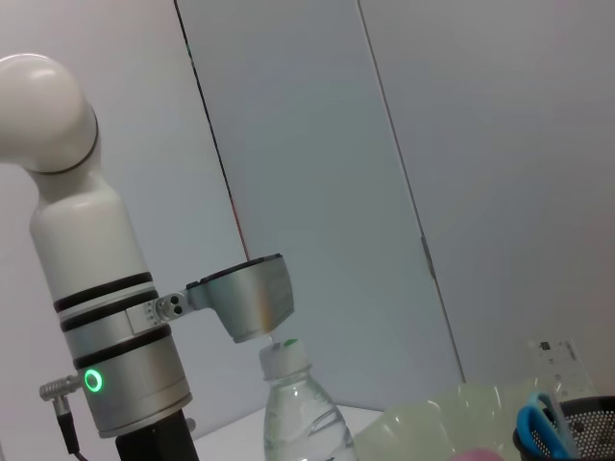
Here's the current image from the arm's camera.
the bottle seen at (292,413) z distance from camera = 0.371 m
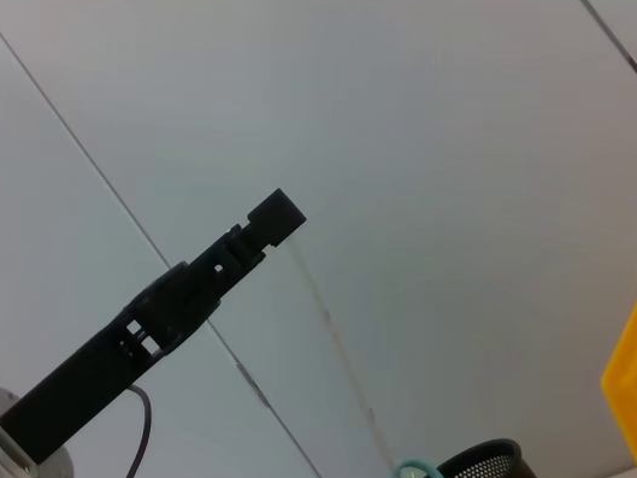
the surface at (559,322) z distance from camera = 0.484 m
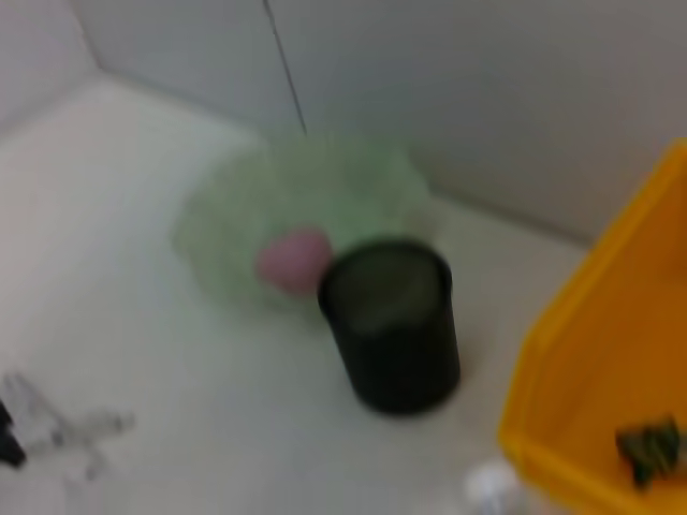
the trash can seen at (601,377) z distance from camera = 0.433 m
